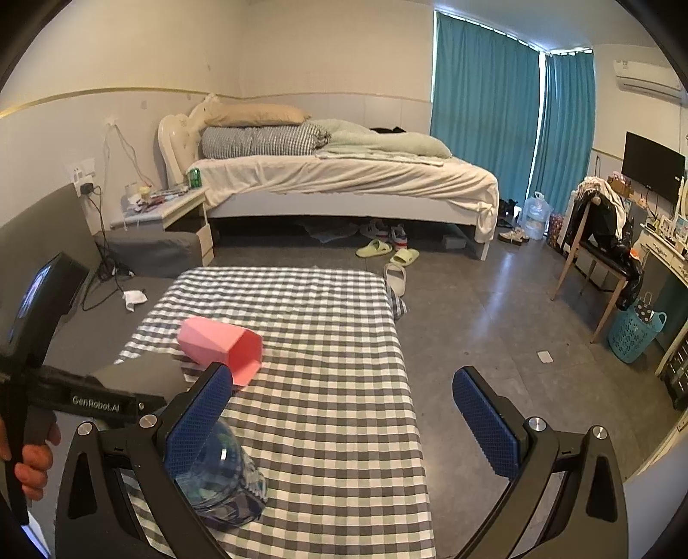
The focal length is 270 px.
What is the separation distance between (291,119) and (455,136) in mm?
2059

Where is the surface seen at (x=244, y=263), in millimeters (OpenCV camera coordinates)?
(-598, -151, 1500)

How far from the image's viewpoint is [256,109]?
1423 millimetres

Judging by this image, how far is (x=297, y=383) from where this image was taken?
0.280m

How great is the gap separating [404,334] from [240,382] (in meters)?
0.900

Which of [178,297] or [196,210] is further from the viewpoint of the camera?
[196,210]

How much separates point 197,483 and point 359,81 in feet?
10.320

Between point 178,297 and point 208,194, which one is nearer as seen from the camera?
point 178,297

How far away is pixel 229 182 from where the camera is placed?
4.579 ft

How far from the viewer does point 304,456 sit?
0.682ft

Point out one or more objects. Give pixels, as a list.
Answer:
- clear blue plastic bottle (219, 486)

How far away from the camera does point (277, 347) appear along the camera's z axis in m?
0.321

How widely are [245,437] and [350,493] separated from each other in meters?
0.115

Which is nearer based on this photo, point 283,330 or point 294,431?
point 294,431

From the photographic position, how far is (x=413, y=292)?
4.381 feet

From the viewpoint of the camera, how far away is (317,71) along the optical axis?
2.114 meters

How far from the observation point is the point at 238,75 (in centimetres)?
198.3

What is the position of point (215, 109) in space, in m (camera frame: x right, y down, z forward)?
(-1.043, -1.452, 1.588)
